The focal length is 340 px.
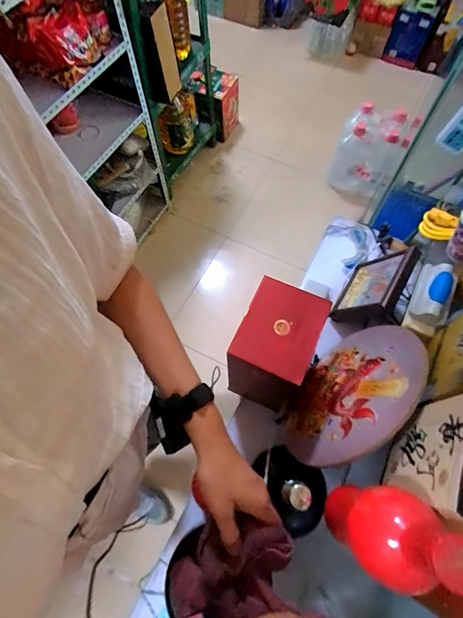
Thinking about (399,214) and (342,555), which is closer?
(342,555)

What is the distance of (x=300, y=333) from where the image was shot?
1.768 feet

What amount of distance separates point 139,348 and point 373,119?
193.7 centimetres

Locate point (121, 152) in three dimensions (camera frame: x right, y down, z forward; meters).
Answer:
(-0.448, -0.635, 1.403)

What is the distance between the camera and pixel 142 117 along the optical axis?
1.30 m

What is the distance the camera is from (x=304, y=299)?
56.3 centimetres

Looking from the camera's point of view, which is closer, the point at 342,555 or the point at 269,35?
the point at 342,555

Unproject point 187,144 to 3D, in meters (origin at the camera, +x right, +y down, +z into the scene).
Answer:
(-0.216, -0.809, 1.698)

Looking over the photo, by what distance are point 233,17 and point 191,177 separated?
3.460 ft

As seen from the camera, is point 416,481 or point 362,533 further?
point 416,481

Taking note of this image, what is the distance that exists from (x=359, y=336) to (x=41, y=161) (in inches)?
24.06

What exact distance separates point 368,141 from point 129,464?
1.88m

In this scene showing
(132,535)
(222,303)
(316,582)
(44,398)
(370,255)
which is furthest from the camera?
(222,303)

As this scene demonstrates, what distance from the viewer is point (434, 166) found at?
34.45 inches

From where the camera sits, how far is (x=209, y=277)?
184.2 centimetres

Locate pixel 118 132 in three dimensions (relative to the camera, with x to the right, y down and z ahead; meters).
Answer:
(-0.440, -0.688, 1.343)

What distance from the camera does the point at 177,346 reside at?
43.4 centimetres

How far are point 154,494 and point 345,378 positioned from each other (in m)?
0.99

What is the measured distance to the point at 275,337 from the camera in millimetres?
540

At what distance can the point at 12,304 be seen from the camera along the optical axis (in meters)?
0.21

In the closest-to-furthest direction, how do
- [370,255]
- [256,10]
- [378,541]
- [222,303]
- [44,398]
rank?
[44,398]
[378,541]
[370,255]
[222,303]
[256,10]

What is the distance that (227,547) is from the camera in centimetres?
38.0

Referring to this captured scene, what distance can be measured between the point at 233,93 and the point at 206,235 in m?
0.75
